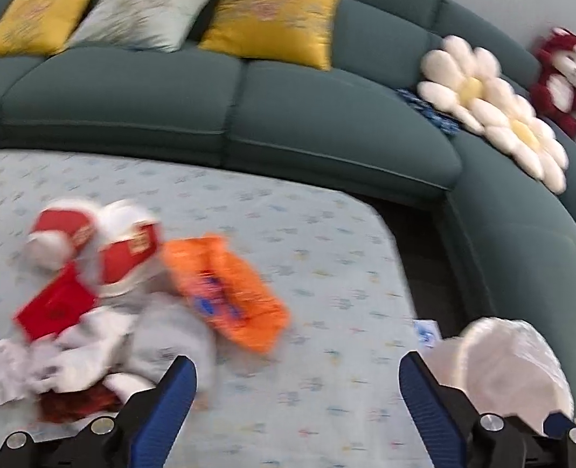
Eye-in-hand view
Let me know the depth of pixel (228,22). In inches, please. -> It's 37.5 in away.
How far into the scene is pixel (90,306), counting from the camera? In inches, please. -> Pixel (90,306) sits about 11.4 in away.
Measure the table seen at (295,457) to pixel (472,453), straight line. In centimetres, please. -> That's roughly 24.1 cm.
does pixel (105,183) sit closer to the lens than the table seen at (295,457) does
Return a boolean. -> false
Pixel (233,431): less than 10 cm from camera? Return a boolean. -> false
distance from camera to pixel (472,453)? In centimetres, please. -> It's about 5.9 cm away.
